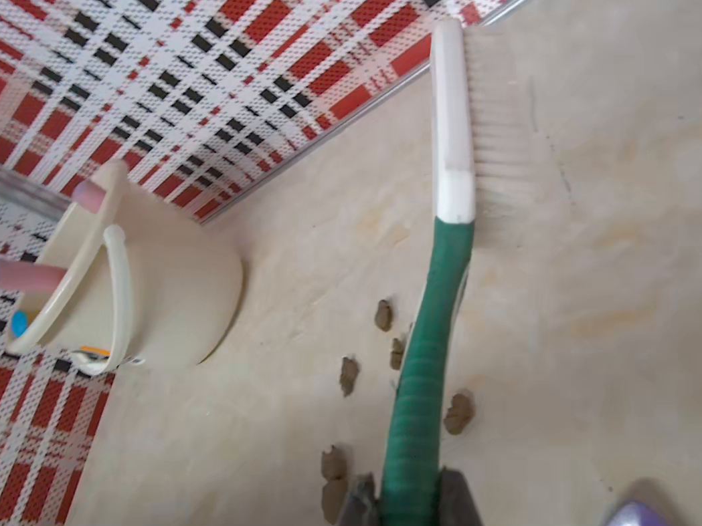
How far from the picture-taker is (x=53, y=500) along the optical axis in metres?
0.730

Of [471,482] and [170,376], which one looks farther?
[170,376]

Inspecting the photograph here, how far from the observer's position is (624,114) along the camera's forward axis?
0.305m

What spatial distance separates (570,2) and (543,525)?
404mm

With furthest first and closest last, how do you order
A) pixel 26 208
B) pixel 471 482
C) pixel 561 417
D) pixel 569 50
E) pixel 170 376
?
pixel 26 208, pixel 170 376, pixel 569 50, pixel 471 482, pixel 561 417

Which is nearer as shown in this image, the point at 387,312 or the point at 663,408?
the point at 663,408

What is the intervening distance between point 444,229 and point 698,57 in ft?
0.980

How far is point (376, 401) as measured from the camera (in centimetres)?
36.5

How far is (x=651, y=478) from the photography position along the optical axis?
0.212 m

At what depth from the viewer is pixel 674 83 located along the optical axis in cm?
28.5

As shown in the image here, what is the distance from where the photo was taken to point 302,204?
0.591 m

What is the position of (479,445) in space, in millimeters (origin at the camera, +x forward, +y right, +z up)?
(287, 86, -111)

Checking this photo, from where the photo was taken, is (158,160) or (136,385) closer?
(136,385)

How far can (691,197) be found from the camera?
0.816 ft

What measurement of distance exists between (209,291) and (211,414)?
131 millimetres

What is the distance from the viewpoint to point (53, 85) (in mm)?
658

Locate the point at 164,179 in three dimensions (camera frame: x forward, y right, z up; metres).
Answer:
(0.805, -0.308, 0.133)

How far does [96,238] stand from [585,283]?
428mm

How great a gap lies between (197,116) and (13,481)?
1.814 feet

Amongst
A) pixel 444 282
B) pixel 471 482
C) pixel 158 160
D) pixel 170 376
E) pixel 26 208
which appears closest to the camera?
pixel 444 282

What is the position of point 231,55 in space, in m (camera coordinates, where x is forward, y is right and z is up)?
(0.602, -0.150, 0.252)

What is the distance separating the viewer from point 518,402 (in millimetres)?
278

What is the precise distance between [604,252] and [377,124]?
331 millimetres
